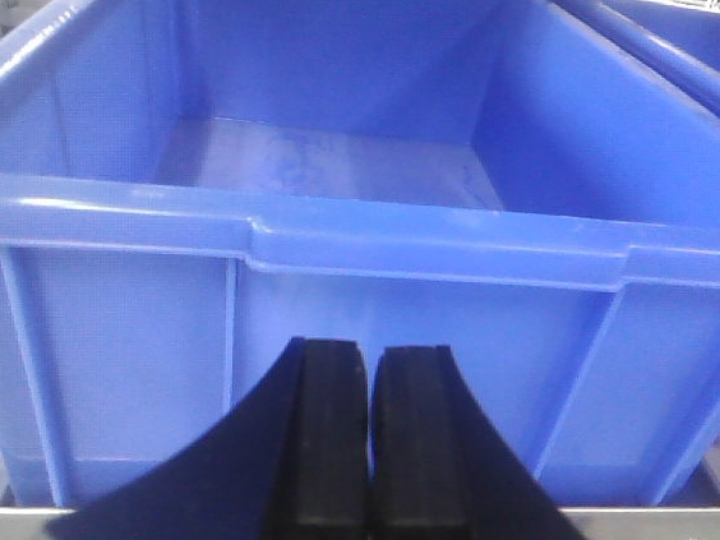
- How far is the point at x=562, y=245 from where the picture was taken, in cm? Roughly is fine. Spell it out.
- Twenty-one centimetres.
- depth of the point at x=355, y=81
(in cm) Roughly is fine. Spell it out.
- Sixty-three centimetres.
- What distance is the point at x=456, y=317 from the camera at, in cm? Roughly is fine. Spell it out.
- Twenty-three centimetres.
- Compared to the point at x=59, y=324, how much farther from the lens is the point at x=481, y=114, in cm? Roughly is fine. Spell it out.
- Forty-three centimetres.
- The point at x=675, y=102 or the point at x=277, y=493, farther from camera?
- The point at x=675, y=102.
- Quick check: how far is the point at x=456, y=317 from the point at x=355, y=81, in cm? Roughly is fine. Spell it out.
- Forty-five centimetres.
